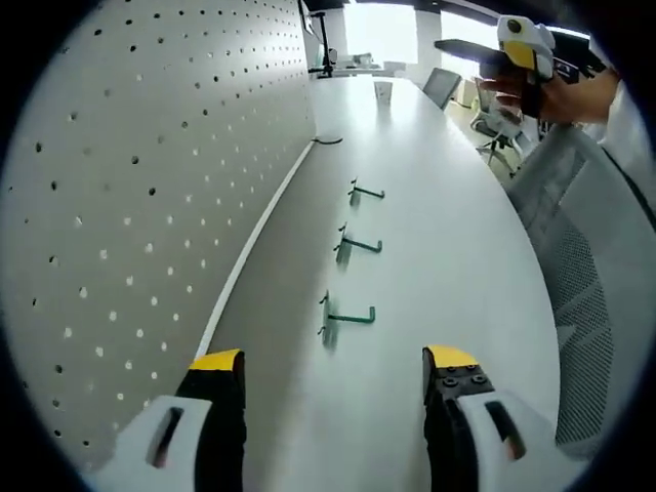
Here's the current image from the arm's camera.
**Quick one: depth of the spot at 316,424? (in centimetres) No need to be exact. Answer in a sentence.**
From the lens, the spot at 316,424 is about 12cm away.

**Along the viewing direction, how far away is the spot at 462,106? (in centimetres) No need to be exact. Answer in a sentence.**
Along the camera's viewing axis, the spot at 462,106 is 338cm out.

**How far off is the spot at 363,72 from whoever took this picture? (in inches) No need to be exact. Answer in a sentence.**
Relative to the camera, the spot at 363,72 sits at a depth of 93in.

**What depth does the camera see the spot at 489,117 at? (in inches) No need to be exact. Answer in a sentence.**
The spot at 489,117 lies at roughly 49in from the camera.

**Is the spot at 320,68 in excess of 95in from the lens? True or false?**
false

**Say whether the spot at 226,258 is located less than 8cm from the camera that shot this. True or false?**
false

